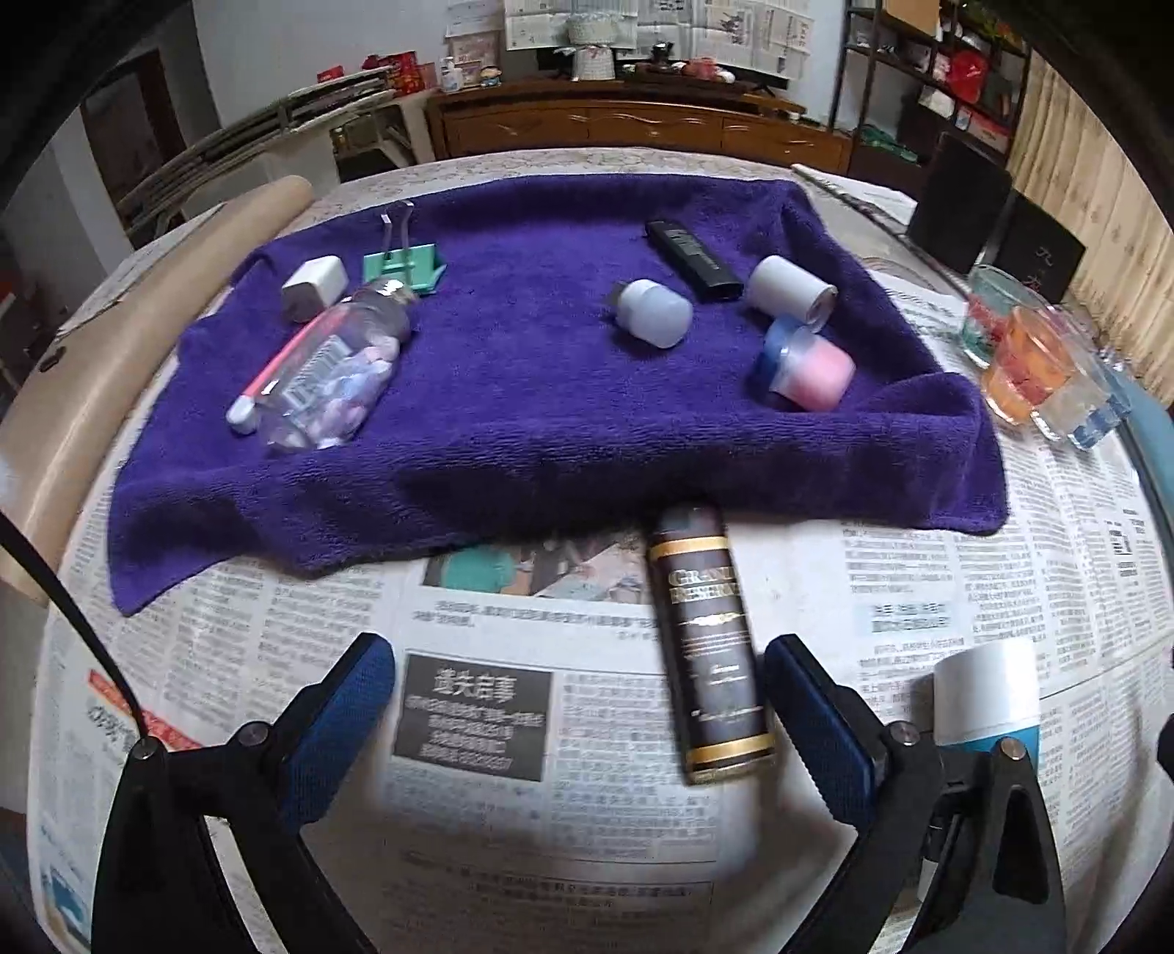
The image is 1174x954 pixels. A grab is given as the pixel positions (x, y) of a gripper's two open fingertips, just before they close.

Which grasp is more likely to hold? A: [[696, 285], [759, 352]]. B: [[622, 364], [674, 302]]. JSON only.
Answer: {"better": "B", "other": "misses"}

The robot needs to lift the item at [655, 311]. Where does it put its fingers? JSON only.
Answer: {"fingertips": [[565, 339], [731, 320]]}

